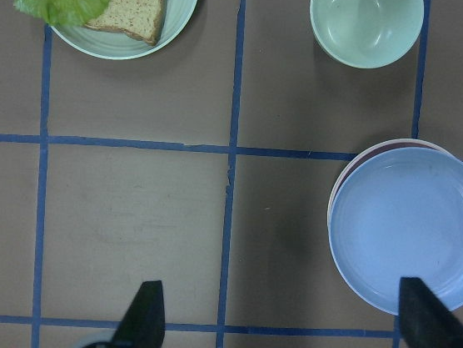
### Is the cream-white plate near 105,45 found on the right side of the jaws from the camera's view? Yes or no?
No.

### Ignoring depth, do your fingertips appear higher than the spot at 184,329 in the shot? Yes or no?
Yes.

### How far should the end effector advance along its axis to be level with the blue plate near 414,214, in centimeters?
35.2

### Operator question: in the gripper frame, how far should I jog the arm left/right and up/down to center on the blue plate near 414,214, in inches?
right: 8.1, down: 2.7

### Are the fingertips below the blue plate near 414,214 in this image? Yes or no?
Yes.

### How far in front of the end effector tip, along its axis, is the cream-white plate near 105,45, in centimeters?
34.2

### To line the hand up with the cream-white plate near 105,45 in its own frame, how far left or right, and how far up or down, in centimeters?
left: 19.5, up: 15.0

